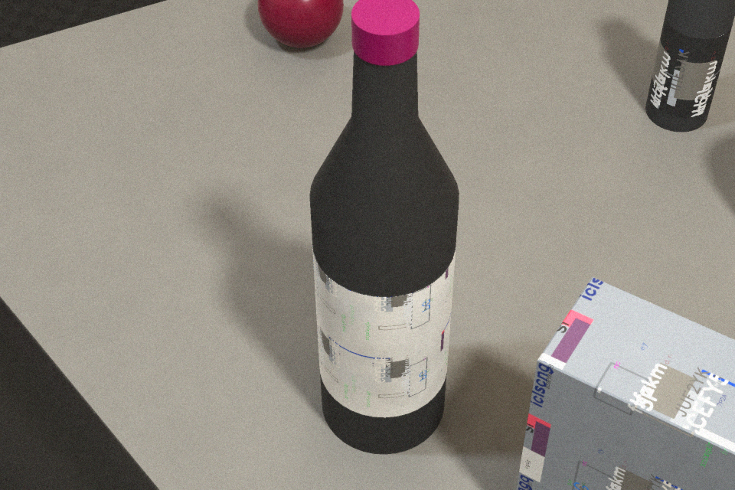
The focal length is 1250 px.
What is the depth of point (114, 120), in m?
0.943
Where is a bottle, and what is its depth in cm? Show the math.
Pixel: (383, 247)
Opposite edges: (311, 227), (456, 227)
Apparent span = 456 - 311 = 145 px
True span: about 7.3 cm
Distance from the camera = focal length * true span / apparent span = 1250 * 7.3 / 145 = 62.9 cm
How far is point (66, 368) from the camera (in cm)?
79.2
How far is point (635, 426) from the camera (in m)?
0.589
